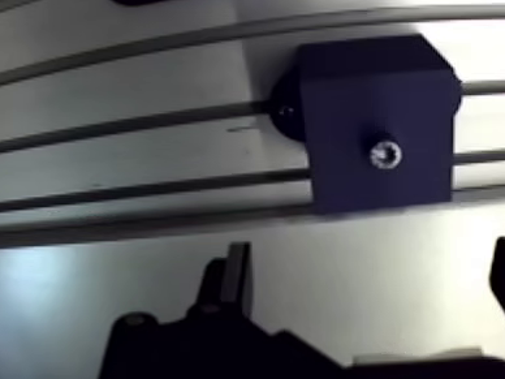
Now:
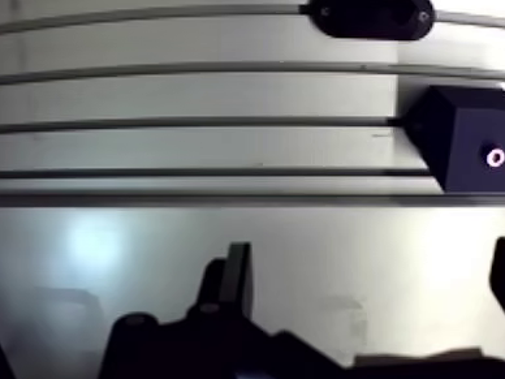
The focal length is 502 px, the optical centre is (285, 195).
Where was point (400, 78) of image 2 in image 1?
[247, 44]
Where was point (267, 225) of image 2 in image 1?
[126, 259]
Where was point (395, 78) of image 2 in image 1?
[239, 46]
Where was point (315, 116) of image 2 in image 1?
[146, 116]
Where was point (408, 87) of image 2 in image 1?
[264, 55]
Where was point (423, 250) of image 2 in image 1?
[343, 274]
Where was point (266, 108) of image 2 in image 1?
[84, 115]
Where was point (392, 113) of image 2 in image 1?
[248, 97]
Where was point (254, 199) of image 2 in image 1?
[105, 228]
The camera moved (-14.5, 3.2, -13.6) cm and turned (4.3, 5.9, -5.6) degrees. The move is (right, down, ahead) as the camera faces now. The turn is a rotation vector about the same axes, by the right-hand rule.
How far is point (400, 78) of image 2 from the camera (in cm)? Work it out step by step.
Same point in image 1: (247, 44)
Lens distortion: too large to triangulate
Estimated depth ≈ 42.7 cm
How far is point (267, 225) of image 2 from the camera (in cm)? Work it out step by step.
Same point in image 1: (126, 259)
Lens distortion: too large to triangulate
Estimated depth ≈ 48.1 cm
